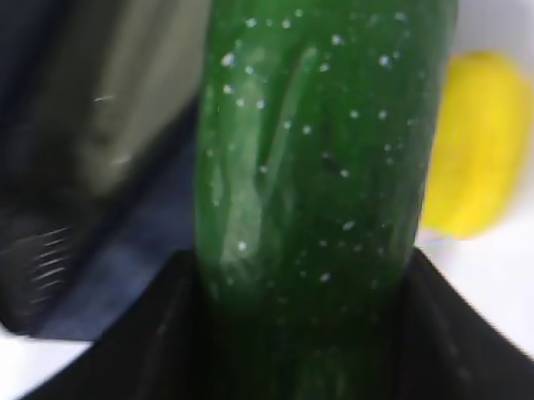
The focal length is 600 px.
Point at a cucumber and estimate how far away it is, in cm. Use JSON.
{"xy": [333, 18], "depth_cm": 8.8}
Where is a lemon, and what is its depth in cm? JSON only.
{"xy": [487, 116], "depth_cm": 20.9}
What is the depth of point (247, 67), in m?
0.091
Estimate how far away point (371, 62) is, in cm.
8.9
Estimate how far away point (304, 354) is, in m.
0.097
